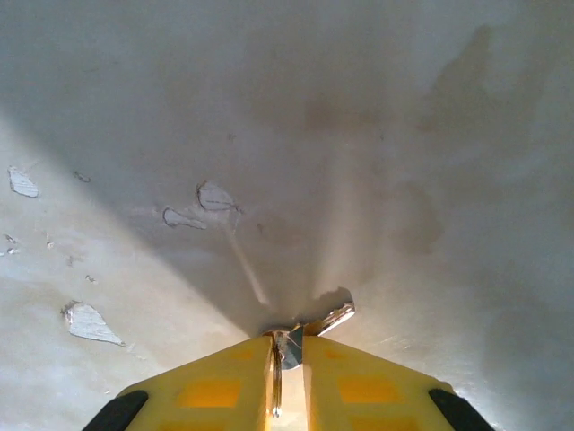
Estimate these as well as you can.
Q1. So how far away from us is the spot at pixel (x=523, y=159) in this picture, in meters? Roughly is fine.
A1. approx. 0.07 metres

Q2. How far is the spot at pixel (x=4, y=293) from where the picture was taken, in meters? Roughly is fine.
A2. approx. 0.10 metres

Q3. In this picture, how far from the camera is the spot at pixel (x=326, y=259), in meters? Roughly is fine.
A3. approx. 0.08 metres

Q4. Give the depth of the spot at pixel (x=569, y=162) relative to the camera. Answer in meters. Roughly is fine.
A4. approx. 0.07 metres

